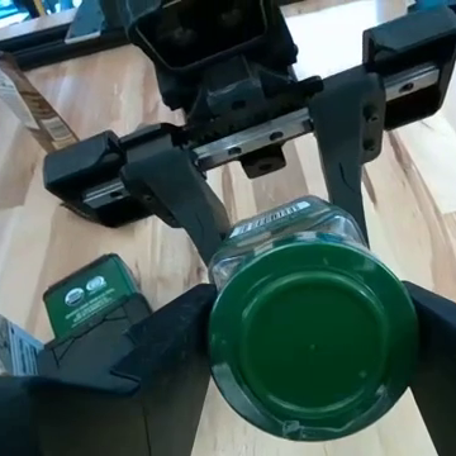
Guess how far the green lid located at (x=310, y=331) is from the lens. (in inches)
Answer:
3.3 inches.
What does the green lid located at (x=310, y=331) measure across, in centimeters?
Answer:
4.4 centimeters.
